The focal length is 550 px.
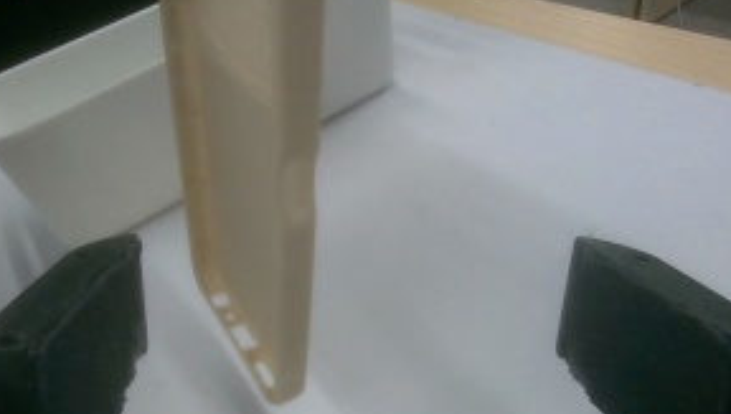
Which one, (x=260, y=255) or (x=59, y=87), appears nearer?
(x=260, y=255)

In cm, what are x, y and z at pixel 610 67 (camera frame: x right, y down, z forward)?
(16.4, -9.4, 39.7)

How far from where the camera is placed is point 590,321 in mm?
90

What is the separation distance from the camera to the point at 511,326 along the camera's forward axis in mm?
255

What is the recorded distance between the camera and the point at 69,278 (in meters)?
0.077

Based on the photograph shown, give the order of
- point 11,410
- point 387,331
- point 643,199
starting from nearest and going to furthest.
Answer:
point 11,410 → point 387,331 → point 643,199

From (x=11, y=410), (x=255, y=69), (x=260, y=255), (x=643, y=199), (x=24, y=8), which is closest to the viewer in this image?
(x=11, y=410)

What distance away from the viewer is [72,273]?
0.256 ft

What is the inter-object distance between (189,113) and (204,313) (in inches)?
5.02

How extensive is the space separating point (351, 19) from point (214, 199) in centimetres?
20.5

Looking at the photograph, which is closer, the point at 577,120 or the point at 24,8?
the point at 577,120

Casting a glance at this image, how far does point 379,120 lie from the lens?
0.391 meters

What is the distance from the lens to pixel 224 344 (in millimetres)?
268

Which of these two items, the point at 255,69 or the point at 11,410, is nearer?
the point at 11,410

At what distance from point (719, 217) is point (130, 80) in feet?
1.008

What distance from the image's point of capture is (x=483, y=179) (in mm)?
331

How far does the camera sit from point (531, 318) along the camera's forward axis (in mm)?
256

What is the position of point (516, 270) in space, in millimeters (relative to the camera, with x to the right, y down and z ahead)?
(73, 31, 278)

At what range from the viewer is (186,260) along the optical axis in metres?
0.316

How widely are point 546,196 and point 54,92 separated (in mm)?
317

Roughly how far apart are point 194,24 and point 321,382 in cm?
15.9

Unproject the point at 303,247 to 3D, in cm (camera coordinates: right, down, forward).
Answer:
(-1.8, 1.2, 15.6)

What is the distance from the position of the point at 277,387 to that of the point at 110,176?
188 millimetres
